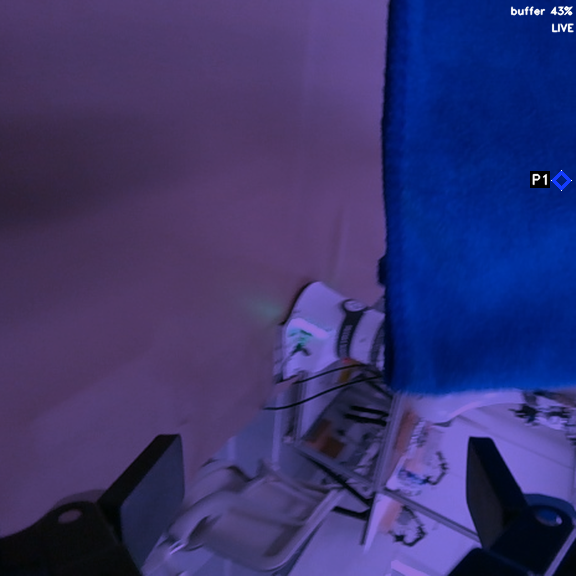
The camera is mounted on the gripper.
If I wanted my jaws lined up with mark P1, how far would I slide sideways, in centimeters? From here, 7.3 cm right.
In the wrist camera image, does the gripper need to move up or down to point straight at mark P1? I'd say up.
